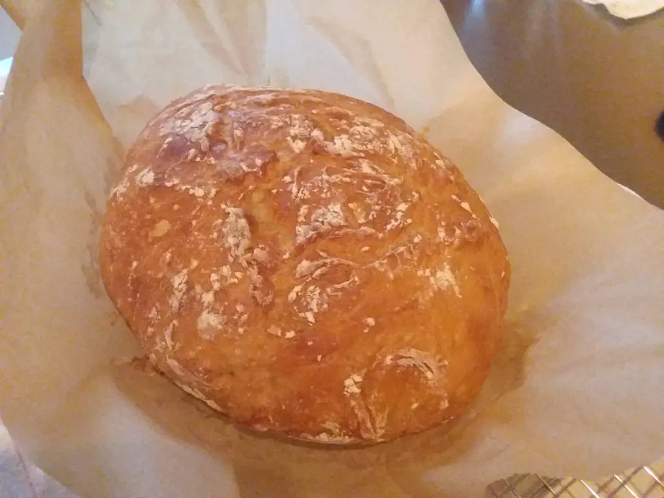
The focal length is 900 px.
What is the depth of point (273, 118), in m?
0.516
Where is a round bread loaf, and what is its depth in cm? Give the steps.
Pixel: (306, 265)
Endpoints: (123, 172), (489, 361)
Span in pixels = sqrt((489 - 123)**2 + (361 - 172)**2) = 412 px
True span ~ 22.0 cm
Depth = focal length * true span / span in pixels = 900 * 22.0 / 412 = 48.1 cm
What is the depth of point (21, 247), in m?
0.478
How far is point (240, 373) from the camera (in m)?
0.468
